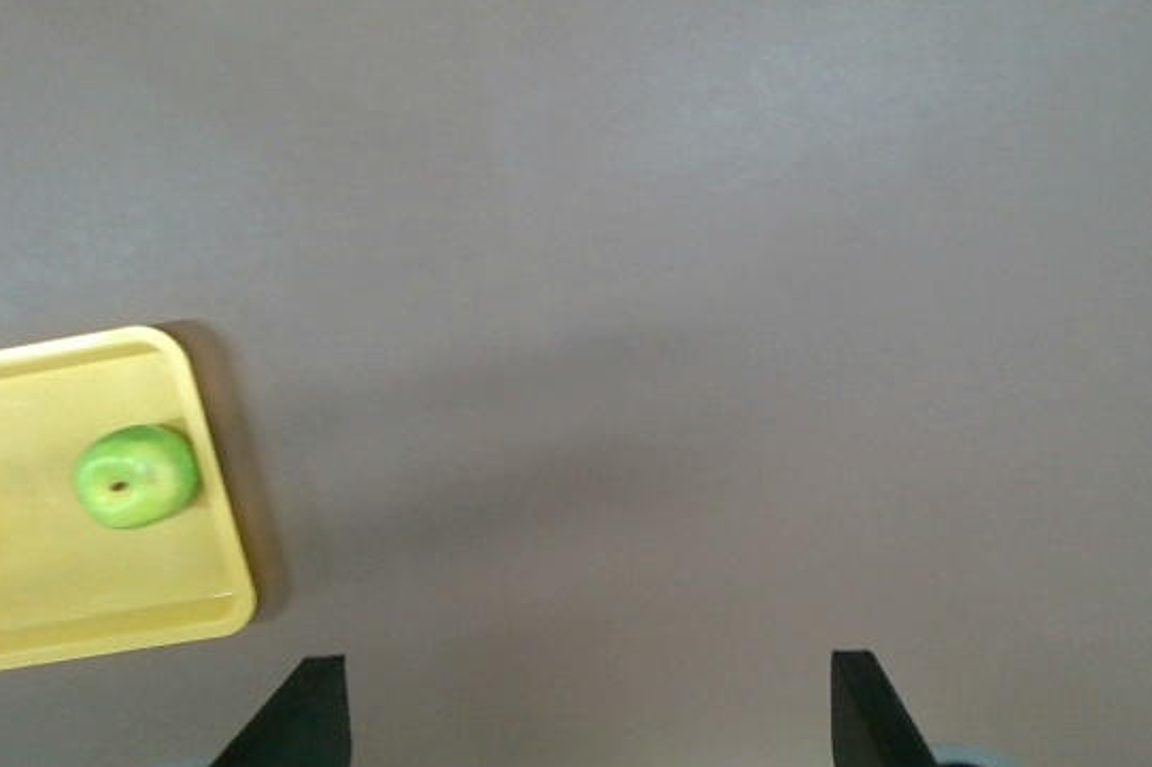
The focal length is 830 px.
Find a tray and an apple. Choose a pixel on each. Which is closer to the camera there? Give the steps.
Tray: at (111, 625), depth ≈ 69.3 cm
Apple: at (137, 474), depth ≈ 61.1 cm
Compare the depths: 61.1 < 69.3
Closer to the camera: apple
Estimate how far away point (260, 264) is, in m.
0.643
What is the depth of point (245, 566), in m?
0.669
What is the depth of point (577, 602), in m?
0.690
